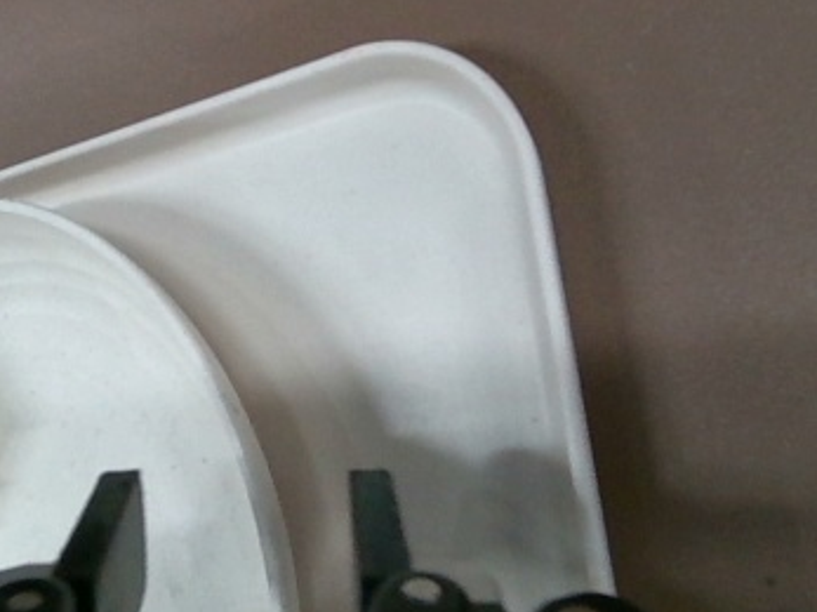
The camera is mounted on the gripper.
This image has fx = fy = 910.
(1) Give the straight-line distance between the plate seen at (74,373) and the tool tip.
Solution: Around 0.082 metres
